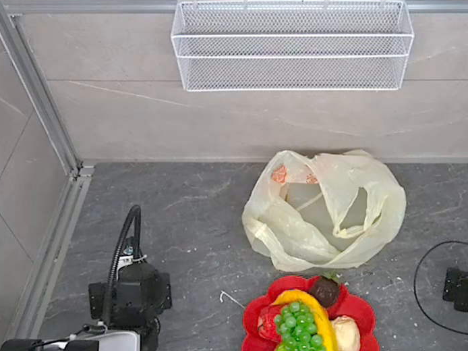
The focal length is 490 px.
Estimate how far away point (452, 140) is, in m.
1.21
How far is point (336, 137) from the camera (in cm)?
120.9
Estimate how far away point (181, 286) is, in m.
1.01
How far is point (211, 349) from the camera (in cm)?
92.3
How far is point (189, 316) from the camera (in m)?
0.98
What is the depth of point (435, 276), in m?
1.02
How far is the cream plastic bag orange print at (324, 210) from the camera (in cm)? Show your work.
Edge pixels: (242, 208), (406, 211)
Actual span ≈ 33.4 cm
Span in the image = √((406 - 242)² + (211 - 208)²) = 164 px
Distance = focal length × actual span / span in the image = 490 × 33.4 / 164 = 99.8 cm
